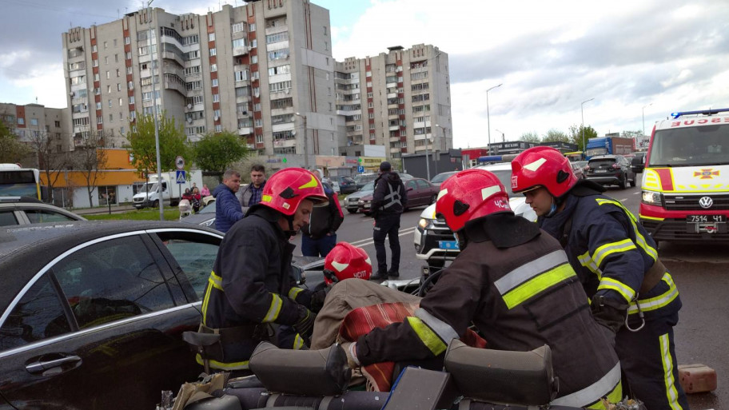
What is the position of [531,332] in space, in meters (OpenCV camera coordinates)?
(0.65, 0.50, 2.25)

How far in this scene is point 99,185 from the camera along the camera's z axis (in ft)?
183

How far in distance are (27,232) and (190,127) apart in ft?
264

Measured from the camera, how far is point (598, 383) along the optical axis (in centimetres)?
226

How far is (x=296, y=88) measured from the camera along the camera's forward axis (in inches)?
2840

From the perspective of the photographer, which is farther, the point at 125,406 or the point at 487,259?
the point at 125,406

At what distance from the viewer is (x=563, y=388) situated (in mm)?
2245

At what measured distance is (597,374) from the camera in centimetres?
226

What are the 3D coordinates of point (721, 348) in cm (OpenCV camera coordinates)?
(322, 130, 520)

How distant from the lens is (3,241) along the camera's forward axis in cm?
294

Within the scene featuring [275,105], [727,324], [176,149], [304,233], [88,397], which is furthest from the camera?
[275,105]

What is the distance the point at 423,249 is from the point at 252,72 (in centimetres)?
7015

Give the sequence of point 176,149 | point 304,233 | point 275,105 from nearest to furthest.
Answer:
point 304,233 → point 176,149 → point 275,105

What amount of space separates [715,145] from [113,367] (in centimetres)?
991

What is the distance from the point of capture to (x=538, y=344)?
2.24m

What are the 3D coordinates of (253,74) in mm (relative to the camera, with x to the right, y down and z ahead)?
(-14379, -16926, 74691)

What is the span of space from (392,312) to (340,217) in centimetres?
478

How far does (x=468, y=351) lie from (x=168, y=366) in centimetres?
182

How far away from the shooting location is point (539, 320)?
2.24 metres

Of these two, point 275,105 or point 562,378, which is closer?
point 562,378

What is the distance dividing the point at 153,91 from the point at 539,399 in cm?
3158

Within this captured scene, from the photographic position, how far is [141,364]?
298cm

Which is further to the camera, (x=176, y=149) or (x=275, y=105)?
(x=275, y=105)
